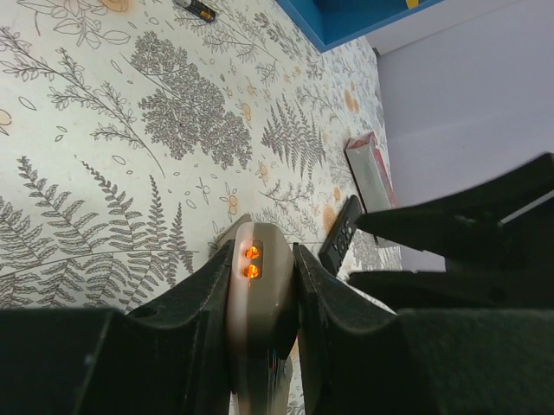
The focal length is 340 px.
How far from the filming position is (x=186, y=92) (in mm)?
255

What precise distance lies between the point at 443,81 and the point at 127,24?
2.569 feet

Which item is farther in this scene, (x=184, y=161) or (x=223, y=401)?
(x=184, y=161)

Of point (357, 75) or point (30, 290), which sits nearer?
point (30, 290)

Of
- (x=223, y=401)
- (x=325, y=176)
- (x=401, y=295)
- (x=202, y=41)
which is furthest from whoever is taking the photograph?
(x=325, y=176)

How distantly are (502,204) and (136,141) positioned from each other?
226 millimetres

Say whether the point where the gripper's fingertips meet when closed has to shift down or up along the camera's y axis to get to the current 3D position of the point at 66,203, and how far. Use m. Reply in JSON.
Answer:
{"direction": "up", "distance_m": 0.022}

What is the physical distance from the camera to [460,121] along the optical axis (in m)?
0.757

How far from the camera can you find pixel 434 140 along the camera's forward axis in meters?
0.782

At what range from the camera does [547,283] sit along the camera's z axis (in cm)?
15.8

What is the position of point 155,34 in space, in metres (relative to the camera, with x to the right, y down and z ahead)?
(-0.081, -0.124, 0.237)

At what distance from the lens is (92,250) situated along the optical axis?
0.581 feet

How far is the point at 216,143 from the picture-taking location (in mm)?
275

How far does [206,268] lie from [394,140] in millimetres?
817

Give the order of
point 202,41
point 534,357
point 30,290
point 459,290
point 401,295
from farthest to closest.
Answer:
1. point 202,41
2. point 401,295
3. point 459,290
4. point 30,290
5. point 534,357

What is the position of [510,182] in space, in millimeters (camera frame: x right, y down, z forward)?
(142, -16, 198)

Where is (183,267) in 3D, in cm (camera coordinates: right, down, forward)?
(-5.8, 3.8, 22.7)

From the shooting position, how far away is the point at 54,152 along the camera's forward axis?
0.168 meters

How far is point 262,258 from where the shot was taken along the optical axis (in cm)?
10.9

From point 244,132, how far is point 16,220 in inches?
7.83

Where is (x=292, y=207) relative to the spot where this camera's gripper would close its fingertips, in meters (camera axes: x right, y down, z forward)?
(0.025, -0.021, 0.215)

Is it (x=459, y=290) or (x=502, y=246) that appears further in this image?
(x=502, y=246)

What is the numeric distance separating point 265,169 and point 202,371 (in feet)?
0.896

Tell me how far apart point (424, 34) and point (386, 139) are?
11.16 inches

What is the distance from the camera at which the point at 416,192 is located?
2.584 ft

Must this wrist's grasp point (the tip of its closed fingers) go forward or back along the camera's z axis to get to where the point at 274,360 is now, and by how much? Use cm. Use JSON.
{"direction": "back", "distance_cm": 5.2}

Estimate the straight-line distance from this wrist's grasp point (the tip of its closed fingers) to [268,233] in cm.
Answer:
3.4
